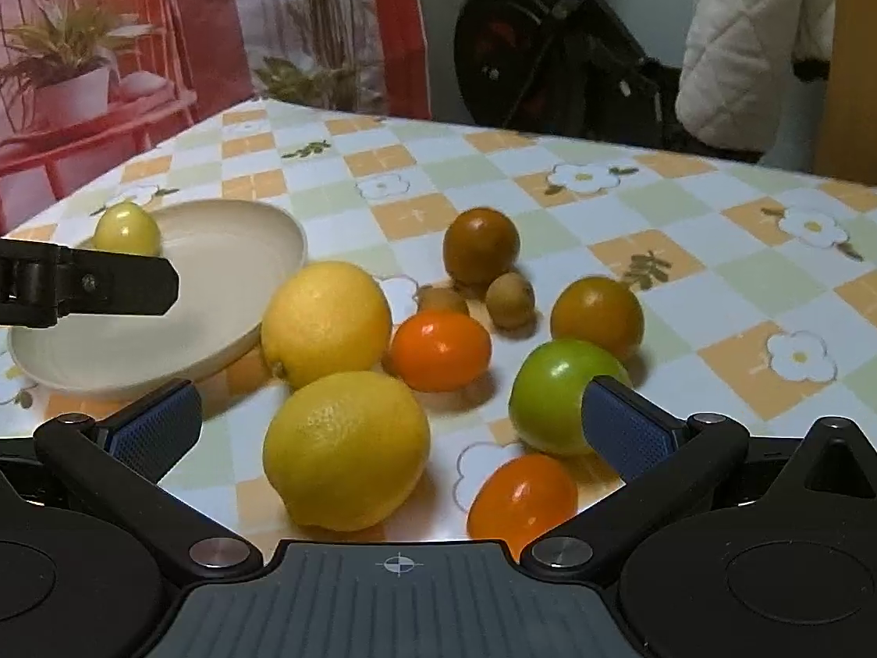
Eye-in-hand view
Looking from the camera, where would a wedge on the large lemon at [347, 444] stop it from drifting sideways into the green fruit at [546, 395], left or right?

Right.

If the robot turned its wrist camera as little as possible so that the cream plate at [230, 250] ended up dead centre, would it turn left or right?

Left.

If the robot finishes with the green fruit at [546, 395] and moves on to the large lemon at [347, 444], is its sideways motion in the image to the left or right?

Left.

